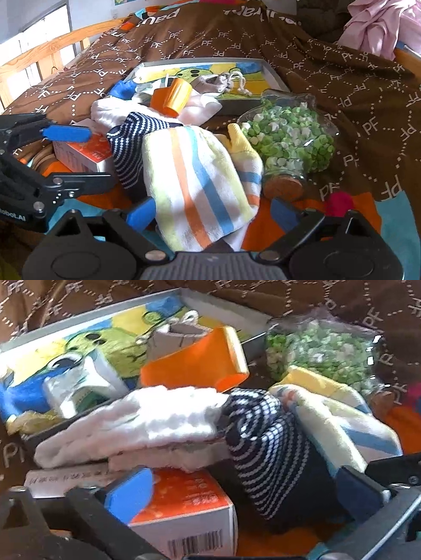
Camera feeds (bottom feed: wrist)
Looking at this picture, how long is the navy striped cloth at <271, 440>, in mm? Answer in JSON.
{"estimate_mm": 96}
Teleop here, how wide is the navy striped cloth at <271, 440> so I can set the jaws, in mm? Answer in JSON.
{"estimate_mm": 50}
distance from camera to the navy striped cloth at <271, 440>, in mm? Answer in JSON.
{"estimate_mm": 178}
